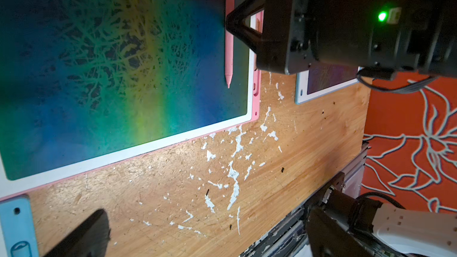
**With respect to the TCP, which is closer, the pink stylus at pixel (229, 52) or the pink-rimmed writing tablet at pixel (74, 57)?**
the pink-rimmed writing tablet

